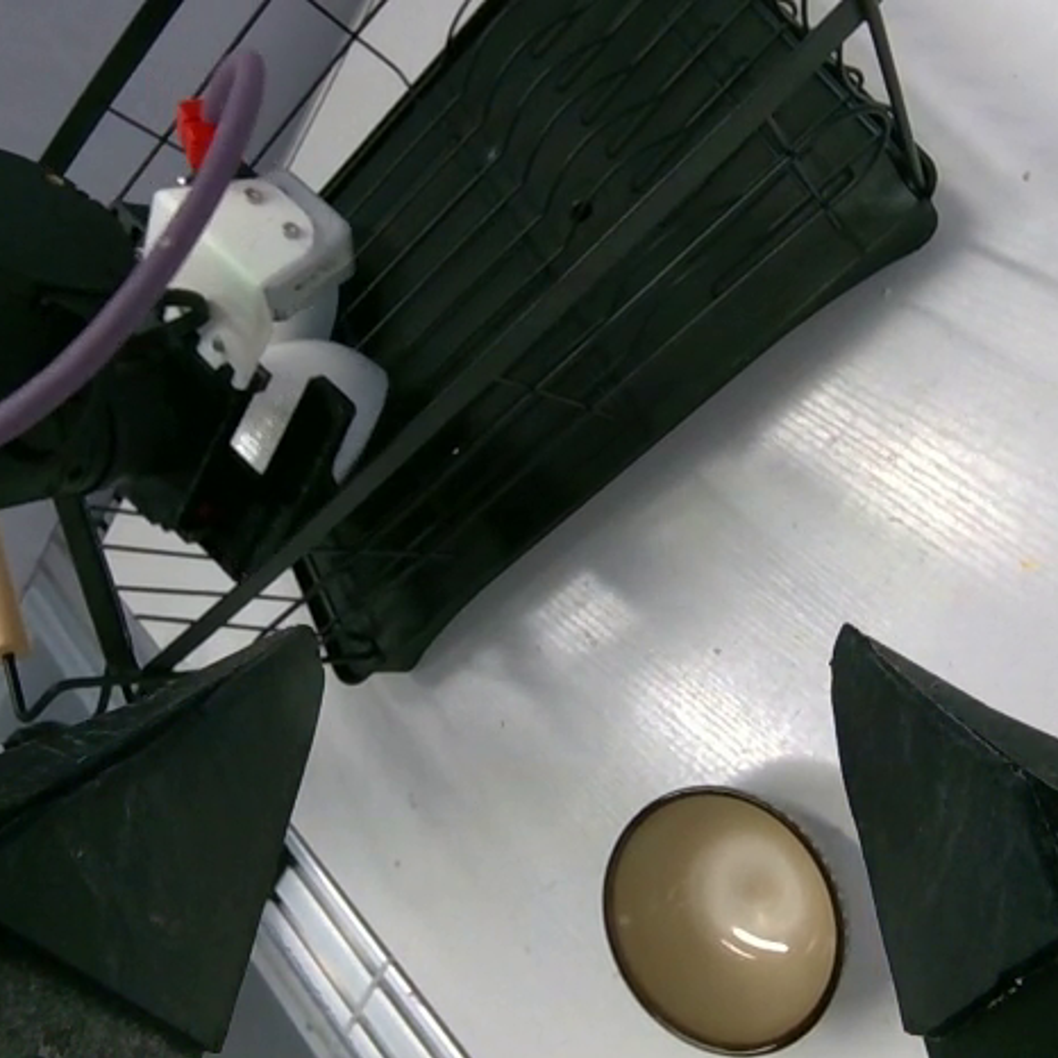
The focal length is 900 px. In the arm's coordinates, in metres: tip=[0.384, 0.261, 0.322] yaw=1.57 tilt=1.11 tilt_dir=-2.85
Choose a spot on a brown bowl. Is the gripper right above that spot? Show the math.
Brown bowl: pixel (725, 920)
Going straight down, the gripper lands at: (931, 673)
Offset right in the picture ≈ -0.100 m
Offset up in the picture ≈ -0.119 m
Picture right, in the arm's axes = (cos(yaw), sin(yaw)) = (cos(1.57), sin(1.57)) = (0.001, 1.000)
Picture up, in the arm's axes = (-sin(yaw), cos(yaw)) = (-1.000, 0.001)
Move = offset right · picture right + offset up · picture up = -0.100 · (0.001, 1.000) + (-0.119) · (-1.000, 0.001) = (0.119, -0.100) m
Target = tip + move = (0.384, 0.261) + (0.119, -0.100) = (0.503, 0.161) m
Distance to move = √(0.119² + (-0.100)²) = 0.155 m
Lined up (within 0.02 m)? 0.155 ≥ 0.02, so no
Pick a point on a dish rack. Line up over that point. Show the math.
Dish rack: pixel (648, 148)
Going straight down, the gripper lands at: (931, 673)
Offset right in the picture ≈ -0.128 m
Offset up in the picture ≈ 0.286 m
Picture right, in the arm's axes = (cos(yaw), sin(yaw)) = (cos(1.57), sin(1.57)) = (0.001, 1.000)
Picture up, in the arm's axes = (-sin(yaw), cos(yaw)) = (-1.000, 0.001)
Move = offset right · picture right + offset up · picture up = -0.128 · (0.001, 1.000) + 0.286 · (-1.000, 0.001) = (-0.286, -0.128) m
Target = tip + move = (0.384, 0.261) + (-0.286, -0.128) = (0.098, 0.133) m
Distance to move = √((-0.286)² + (-0.128)²) = 0.313 m
Lined up before moving (within 0.02 m)? 0.313 ≥ 0.02, so no
